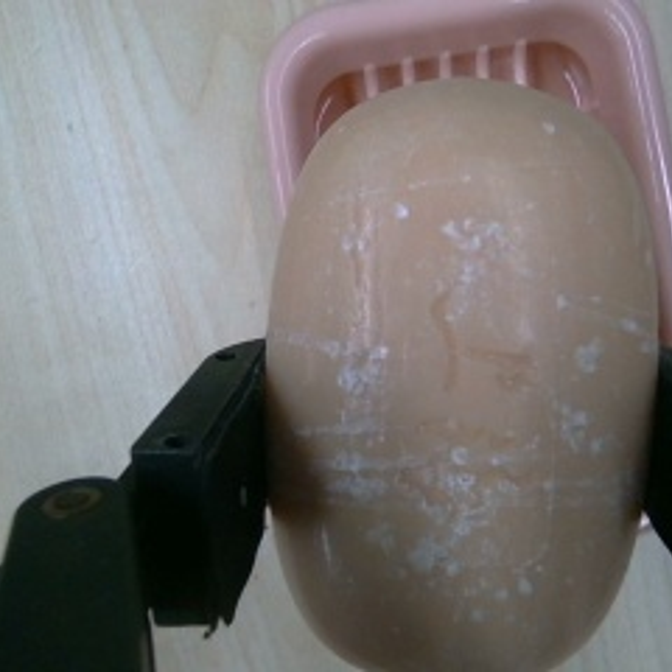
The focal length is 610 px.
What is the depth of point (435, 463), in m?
0.072
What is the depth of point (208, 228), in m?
0.158
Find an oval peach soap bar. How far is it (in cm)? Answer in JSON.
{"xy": [460, 396], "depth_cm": 7.1}
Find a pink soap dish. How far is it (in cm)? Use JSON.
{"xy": [567, 49], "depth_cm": 12.8}
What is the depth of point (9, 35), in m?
0.156
